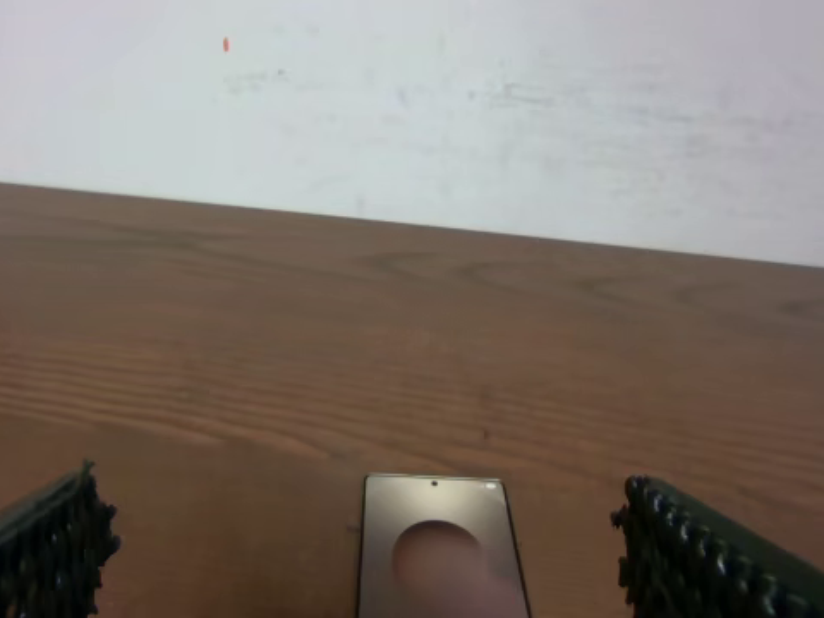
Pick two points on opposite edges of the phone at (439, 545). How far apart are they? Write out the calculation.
Actual size ≈ 7.7 cm
Edges: (361, 545), (515, 545)
Apparent size = 515 - 361 = 154 px
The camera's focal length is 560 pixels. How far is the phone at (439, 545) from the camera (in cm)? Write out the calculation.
Depth = focal length × actual size / apparent size = 560 × 7.7 / 154 = 28.0 cm
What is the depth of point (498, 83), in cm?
53.1
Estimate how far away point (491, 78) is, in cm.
52.9
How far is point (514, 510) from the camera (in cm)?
29.7
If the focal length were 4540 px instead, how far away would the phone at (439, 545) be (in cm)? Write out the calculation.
Depth = focal length × actual size / apparent size = 4540 × 7.7 / 154 = 227.0 cm
